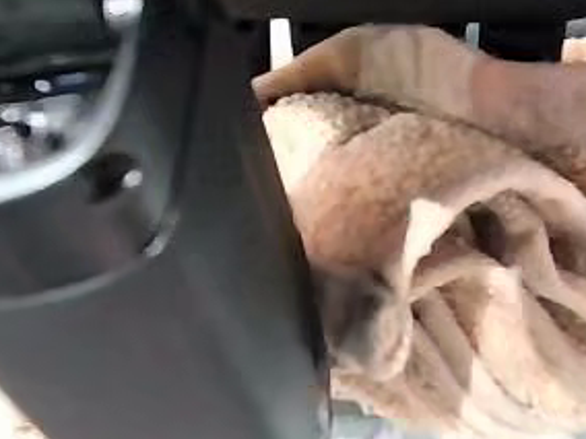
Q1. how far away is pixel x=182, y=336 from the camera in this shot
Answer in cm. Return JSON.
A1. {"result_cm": 6.6}

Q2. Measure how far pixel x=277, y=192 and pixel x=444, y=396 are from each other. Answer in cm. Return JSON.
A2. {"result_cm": 5.3}

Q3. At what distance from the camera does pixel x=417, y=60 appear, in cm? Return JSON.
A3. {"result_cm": 9.5}

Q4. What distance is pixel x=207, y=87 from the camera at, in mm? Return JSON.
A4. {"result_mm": 62}

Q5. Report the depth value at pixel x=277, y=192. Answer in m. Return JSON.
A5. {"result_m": 0.075}

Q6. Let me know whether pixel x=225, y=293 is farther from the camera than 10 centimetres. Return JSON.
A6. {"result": false}

